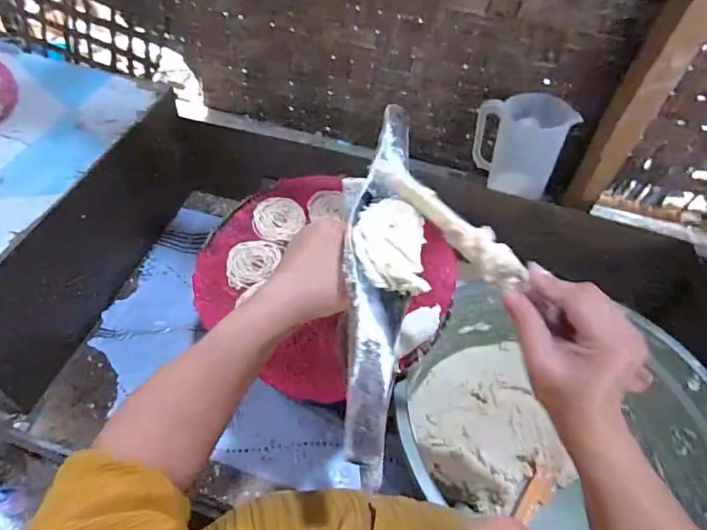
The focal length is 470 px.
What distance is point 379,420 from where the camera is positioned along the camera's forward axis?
0.258 m

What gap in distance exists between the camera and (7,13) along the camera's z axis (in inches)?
39.44

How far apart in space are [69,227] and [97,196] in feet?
0.232

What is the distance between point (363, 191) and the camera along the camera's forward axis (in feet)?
1.132

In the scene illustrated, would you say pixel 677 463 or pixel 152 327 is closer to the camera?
pixel 677 463

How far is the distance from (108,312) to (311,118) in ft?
1.806

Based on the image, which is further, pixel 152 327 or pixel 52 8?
pixel 52 8

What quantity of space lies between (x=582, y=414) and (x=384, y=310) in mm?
162

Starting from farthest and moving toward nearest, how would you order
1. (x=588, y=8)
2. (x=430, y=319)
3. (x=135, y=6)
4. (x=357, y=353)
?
(x=135, y=6)
(x=588, y=8)
(x=430, y=319)
(x=357, y=353)

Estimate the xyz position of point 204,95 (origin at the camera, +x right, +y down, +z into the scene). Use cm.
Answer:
(-33.3, -37.8, 102.6)

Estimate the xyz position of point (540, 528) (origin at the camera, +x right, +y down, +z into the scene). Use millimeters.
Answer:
(250, 356, 644)

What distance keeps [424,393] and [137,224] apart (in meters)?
0.578

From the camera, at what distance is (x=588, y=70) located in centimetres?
77.1

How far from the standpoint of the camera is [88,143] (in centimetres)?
68.9

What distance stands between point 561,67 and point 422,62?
0.225 m

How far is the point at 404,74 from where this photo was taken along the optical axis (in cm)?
85.4

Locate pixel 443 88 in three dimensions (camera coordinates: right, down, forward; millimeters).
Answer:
(162, -322, 863)

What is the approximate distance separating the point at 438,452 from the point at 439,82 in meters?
0.626

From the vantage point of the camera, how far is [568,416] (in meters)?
0.338

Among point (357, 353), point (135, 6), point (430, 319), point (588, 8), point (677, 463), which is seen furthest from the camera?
point (135, 6)

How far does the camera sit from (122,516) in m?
0.267

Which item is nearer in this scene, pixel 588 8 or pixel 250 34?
pixel 588 8

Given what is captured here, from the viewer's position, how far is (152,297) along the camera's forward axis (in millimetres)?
808
